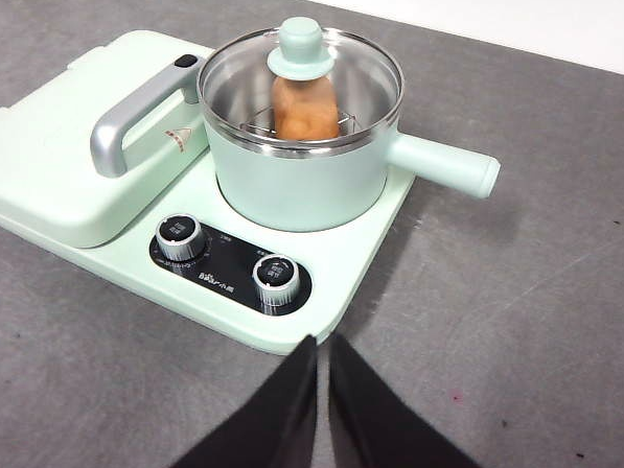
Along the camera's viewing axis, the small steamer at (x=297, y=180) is 34.1 centimeters out.
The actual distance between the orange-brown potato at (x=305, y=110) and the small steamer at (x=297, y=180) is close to 5.7 centimeters.
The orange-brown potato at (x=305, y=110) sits 35.7 centimeters from the camera.
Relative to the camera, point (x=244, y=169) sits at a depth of 35.2 centimeters.
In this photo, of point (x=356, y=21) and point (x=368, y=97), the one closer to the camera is point (x=368, y=97).
